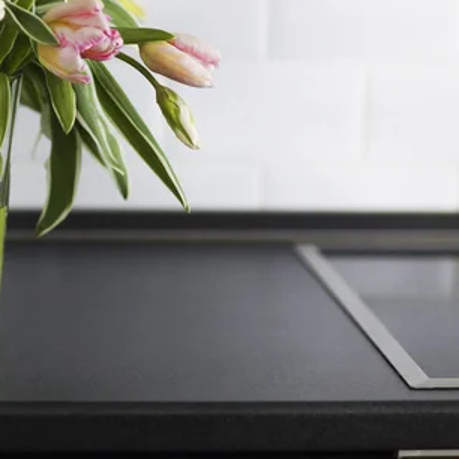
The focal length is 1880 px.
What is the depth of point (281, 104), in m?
1.841
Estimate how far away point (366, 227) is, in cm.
186.1
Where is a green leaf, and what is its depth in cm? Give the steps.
Pixel: (134, 128)
Endpoints: (90, 62), (189, 209)
Size in the image = sqrt((189 - 90)^2 + (209 - 62)^2) = 177 px
True size: about 14.1 cm
Distance from the camera = focal length * true size / size in the image = 1880 * 14.1 / 177 = 149.8 cm
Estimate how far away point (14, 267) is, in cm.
174.0
